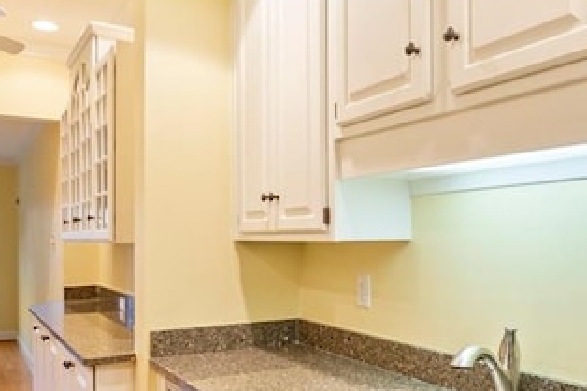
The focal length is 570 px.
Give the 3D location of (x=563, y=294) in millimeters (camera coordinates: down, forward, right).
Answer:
(237, 1314, 647)

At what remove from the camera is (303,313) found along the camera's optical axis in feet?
7.57

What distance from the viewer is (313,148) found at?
67.6 inches

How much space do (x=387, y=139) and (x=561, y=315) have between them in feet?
1.99

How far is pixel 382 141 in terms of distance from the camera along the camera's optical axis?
4.88 ft

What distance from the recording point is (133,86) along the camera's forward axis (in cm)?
230

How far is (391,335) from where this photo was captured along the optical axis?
1.84 meters

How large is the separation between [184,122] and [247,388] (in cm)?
101

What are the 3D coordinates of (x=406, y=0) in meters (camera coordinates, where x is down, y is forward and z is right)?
(-0.45, 1.39, 0.27)

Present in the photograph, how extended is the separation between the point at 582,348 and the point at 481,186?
498mm

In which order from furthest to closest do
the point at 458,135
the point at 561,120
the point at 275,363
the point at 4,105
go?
the point at 4,105, the point at 275,363, the point at 458,135, the point at 561,120

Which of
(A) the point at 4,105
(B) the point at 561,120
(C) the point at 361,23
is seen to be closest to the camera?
(B) the point at 561,120

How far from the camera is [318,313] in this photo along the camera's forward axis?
7.28 feet

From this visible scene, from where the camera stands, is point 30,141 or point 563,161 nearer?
point 563,161

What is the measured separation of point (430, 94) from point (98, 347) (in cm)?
166

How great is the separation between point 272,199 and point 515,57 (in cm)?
98

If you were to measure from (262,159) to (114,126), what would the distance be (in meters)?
0.87

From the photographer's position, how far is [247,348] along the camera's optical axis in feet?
7.12

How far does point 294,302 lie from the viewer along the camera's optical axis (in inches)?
91.8

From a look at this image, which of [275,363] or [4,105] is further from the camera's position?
[4,105]

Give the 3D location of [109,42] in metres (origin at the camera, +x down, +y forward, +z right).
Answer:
(-0.67, 2.70, -0.81)

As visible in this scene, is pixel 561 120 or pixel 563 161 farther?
pixel 563 161

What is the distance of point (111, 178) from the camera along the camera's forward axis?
2.50 metres
